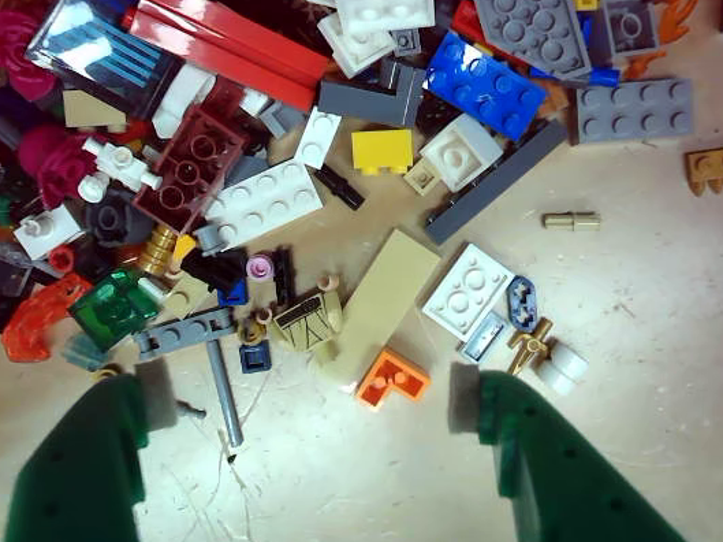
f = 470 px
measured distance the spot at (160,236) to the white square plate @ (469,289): 0.142 m
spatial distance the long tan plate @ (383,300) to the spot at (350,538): 0.130 m
